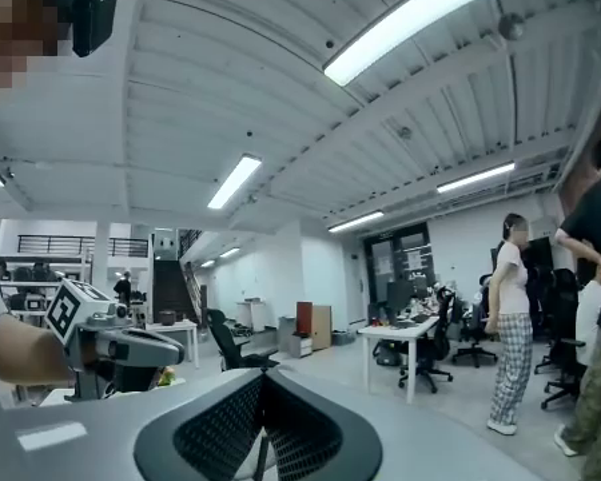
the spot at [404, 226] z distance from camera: 198 inches
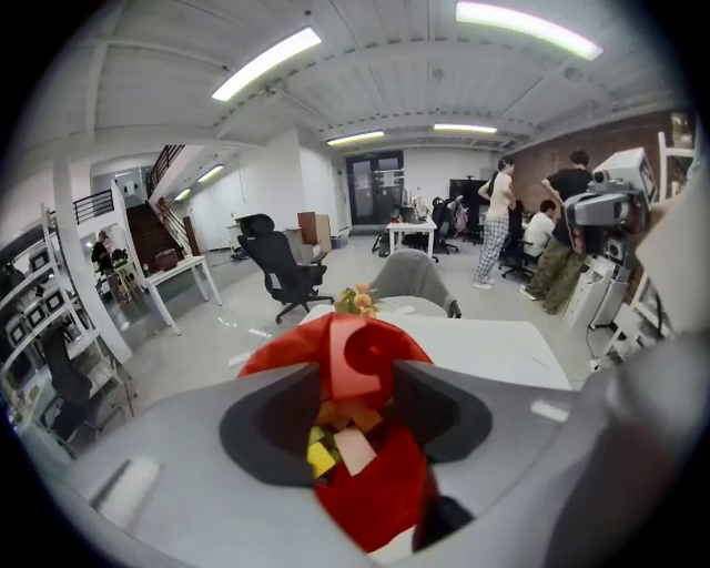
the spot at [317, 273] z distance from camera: 65 inches
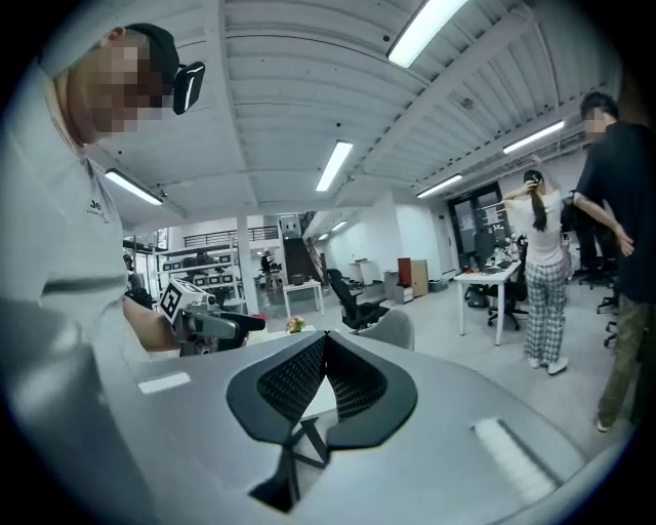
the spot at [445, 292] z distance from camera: 126 inches
